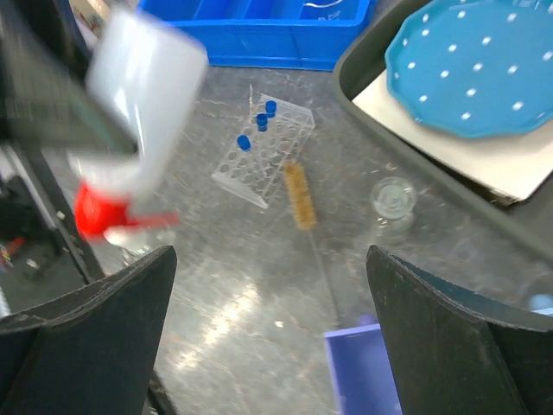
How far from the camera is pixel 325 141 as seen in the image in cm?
43.9

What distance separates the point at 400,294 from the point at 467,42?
0.38 meters

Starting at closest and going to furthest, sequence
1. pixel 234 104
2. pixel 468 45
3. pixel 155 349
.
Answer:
1. pixel 155 349
2. pixel 468 45
3. pixel 234 104

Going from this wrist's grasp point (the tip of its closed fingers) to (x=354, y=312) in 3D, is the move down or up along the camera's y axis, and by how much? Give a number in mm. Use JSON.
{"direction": "down", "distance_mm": 90}

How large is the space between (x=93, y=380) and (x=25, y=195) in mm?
587

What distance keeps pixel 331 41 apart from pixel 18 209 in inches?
20.32

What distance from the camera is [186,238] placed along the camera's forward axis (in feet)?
1.46

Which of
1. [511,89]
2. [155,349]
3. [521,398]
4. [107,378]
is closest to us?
[521,398]

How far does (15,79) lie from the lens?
0.582ft

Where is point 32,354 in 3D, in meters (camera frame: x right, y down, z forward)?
(-0.044, 0.027, 0.061)

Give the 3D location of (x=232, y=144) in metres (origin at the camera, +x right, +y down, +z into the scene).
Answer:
(-0.059, -0.089, 0.476)

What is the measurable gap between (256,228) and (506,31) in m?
0.36

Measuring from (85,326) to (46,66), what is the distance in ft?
0.53

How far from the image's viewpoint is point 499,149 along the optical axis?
0.34 metres

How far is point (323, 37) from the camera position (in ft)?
1.37

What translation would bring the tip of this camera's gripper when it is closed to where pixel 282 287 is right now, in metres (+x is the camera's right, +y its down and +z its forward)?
(0.010, 0.070, 0.240)

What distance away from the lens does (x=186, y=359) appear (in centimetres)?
39.0

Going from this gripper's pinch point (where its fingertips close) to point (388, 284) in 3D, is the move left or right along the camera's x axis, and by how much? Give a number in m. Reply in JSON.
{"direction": "right", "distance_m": 0.043}

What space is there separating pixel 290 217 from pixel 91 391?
343 mm

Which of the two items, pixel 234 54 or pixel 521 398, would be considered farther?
pixel 234 54

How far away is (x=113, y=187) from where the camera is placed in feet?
0.69

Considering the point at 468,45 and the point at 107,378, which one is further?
the point at 468,45

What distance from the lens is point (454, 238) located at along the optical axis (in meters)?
0.36

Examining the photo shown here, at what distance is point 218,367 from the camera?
0.38 metres

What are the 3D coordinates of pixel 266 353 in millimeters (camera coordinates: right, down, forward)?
(-9, 159, 369)

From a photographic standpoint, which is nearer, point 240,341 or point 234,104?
point 240,341

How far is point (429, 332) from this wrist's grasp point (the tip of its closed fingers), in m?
0.07
